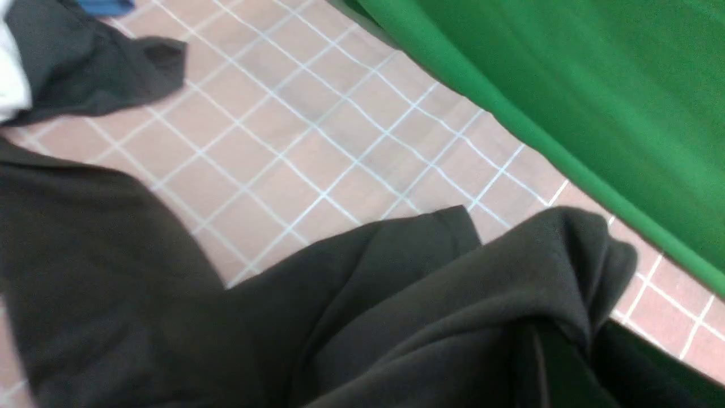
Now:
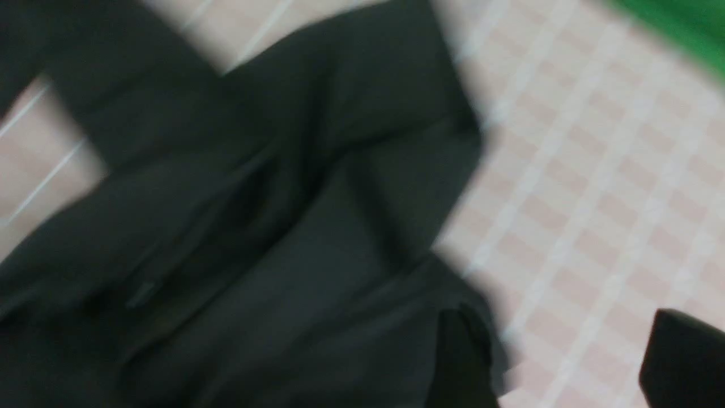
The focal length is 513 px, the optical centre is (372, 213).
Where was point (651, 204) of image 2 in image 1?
out of view
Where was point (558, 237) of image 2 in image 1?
out of view
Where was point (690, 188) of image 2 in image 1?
out of view
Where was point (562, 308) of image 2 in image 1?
out of view
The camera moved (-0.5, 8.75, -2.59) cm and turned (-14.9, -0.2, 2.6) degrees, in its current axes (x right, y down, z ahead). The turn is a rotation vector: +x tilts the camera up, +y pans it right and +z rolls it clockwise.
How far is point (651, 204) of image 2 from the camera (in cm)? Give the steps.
Match in image 1: out of view, so can't triangulate
Estimated depth ~ 40.5 cm
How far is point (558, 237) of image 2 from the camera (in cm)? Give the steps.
Match in image 1: out of view, so can't triangulate
Estimated depth ~ 39.3 cm
